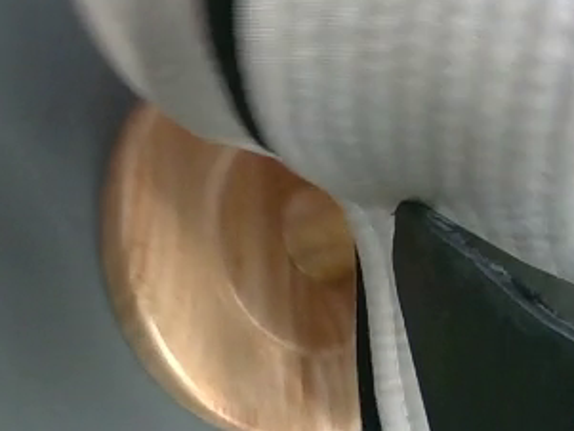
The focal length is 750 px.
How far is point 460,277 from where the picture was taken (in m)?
0.120

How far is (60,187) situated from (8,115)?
3.2 centimetres

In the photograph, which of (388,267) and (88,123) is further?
(88,123)

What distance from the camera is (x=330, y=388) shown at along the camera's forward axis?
0.293 meters

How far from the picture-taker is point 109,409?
260 mm

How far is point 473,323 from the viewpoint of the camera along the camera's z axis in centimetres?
11.6

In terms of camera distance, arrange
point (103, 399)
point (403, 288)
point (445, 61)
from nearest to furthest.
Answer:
point (445, 61)
point (403, 288)
point (103, 399)

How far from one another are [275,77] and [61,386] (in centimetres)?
16.4

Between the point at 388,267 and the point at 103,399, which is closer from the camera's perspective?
the point at 388,267

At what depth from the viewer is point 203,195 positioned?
270 millimetres

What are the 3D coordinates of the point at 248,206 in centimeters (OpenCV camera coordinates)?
(-1.5, -0.3, 28.0)

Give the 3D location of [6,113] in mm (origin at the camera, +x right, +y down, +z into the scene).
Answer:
(-99, -35, 250)

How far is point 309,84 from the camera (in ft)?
0.425

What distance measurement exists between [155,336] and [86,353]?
0.085 feet

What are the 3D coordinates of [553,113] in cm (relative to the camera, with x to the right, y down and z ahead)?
(3.9, -1.5, 11.6)

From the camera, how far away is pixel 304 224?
0.946 ft

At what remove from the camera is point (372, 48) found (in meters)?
0.121

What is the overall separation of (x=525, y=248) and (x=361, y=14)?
4.9 centimetres

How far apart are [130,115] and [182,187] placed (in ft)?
0.121

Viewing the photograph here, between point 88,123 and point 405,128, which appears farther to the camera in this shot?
point 88,123

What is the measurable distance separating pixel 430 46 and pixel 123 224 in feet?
0.526

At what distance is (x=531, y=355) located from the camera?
0.098 metres

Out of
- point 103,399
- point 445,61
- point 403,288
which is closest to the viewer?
point 445,61
